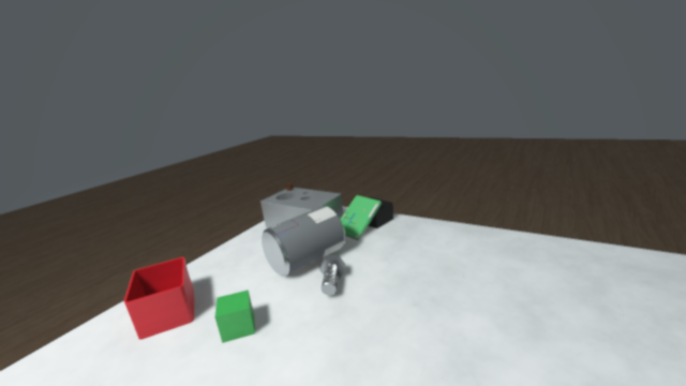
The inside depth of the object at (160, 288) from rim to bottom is 5.1 cm.
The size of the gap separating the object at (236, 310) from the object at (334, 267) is 8.6 cm.
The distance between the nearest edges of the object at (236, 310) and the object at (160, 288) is 4.0 cm.
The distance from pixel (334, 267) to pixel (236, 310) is 14.0 cm.
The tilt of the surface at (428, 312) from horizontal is 0°.
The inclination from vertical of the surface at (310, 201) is 87°.
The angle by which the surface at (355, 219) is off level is 34°.
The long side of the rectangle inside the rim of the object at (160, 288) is 7.5 cm.
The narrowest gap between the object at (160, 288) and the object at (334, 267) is 16.1 cm.
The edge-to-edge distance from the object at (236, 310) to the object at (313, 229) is 6.5 cm.
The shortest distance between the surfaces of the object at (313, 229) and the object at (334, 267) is 1.6 cm.
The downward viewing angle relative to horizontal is 20°.
